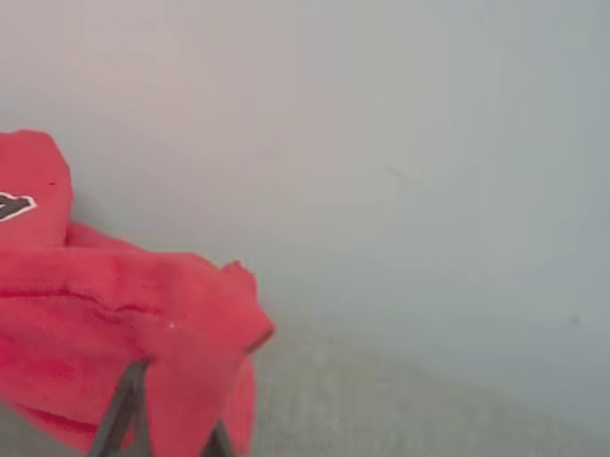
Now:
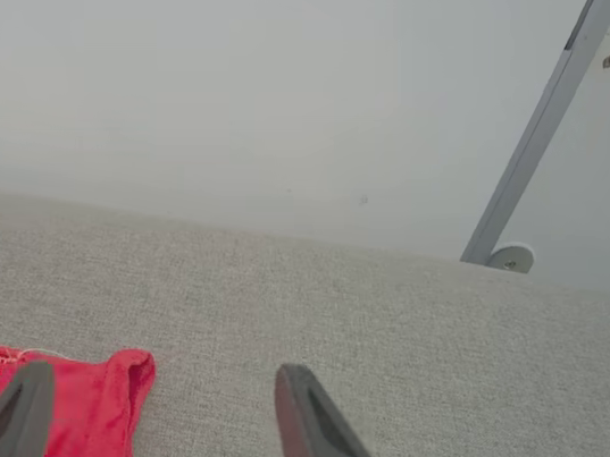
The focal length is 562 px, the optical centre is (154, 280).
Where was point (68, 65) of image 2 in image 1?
[179, 92]
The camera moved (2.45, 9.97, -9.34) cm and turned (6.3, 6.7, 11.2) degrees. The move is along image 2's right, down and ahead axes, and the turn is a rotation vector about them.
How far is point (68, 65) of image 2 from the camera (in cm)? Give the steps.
Match in image 1: (179, 92)
Lens distortion: small
Without the rotation = (179, 92) rotated by (-6.3, -6.7, -11.2) degrees = (84, 163)
Shift in y = 163 - 65 = 98 px
Pixels from centre = 163 - 280 = -117 px
Depth = (focal length * move down - pixels from centre * move ahead) / shift = (562 * 9.97 - (-117) * (-9.34)) / 98 = (5603.14 - 1092.78) / 98 = 4510.36 / 98 = 46.0 cm
